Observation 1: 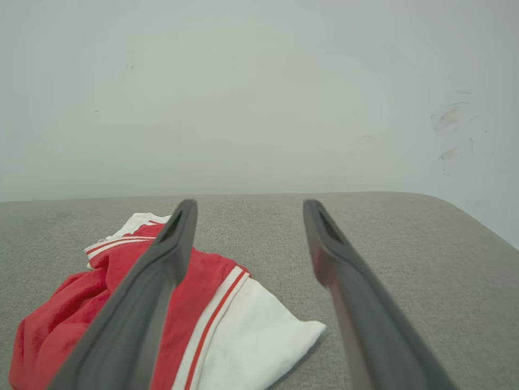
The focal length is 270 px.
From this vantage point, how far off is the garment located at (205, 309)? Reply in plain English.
About 232 mm.
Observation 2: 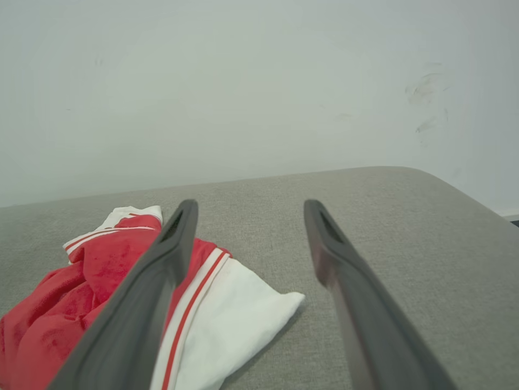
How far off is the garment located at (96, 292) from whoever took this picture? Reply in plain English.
Estimated at 211 mm.
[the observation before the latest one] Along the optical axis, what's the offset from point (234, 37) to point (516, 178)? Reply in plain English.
Roughly 116 mm.
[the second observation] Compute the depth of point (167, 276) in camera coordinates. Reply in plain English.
78 mm from the camera.
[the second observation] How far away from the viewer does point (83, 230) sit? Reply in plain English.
Its depth is about 385 mm.
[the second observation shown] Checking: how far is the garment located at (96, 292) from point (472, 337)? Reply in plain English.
approx 312 mm
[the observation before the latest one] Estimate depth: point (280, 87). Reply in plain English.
I'd say 606 mm.
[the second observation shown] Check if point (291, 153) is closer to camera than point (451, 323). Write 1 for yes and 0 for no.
0
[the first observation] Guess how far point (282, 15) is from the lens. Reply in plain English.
Close to 549 mm.
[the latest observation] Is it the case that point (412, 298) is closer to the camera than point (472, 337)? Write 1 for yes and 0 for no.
0
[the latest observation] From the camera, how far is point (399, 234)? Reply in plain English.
Its depth is about 331 mm.
